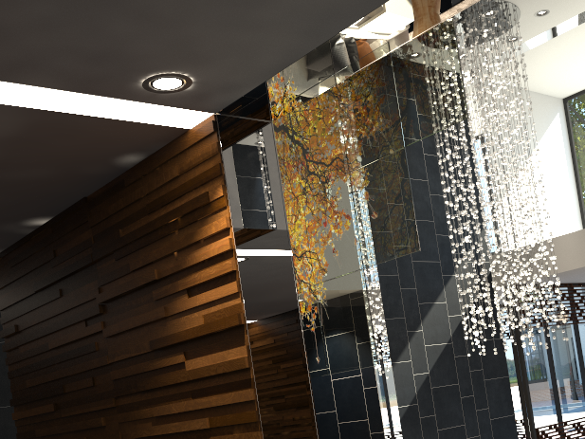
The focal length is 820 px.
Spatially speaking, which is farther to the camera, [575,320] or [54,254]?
[575,320]

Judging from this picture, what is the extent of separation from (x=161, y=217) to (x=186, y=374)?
76 centimetres

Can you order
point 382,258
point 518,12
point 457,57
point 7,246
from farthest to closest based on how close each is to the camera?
1. point 518,12
2. point 7,246
3. point 382,258
4. point 457,57

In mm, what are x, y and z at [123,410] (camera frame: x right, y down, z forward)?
(-910, 1020, 4378)

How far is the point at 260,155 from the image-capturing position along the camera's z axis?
3.83m

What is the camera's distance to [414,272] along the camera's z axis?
10.7m

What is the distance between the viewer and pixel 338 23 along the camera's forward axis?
10.0ft

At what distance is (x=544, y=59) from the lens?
40.1 ft

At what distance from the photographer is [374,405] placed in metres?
9.77

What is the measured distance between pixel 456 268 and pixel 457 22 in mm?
3063

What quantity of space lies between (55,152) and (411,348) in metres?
7.09

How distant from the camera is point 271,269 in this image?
3.69 metres

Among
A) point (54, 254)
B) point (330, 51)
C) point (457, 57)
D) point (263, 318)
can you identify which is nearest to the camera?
point (330, 51)

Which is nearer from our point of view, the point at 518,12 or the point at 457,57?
the point at 457,57

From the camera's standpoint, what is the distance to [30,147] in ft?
12.7

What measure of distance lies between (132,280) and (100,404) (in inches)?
32.2

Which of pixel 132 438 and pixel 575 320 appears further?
pixel 575 320

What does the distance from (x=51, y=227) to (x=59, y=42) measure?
2.32 metres

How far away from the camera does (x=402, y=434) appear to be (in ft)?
32.2

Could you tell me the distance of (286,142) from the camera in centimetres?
533

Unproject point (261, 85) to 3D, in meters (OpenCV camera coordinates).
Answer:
(-0.12, -0.53, 3.50)

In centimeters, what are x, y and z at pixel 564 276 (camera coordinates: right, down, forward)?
(395, 80, 1167)

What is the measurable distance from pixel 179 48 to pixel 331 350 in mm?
2383
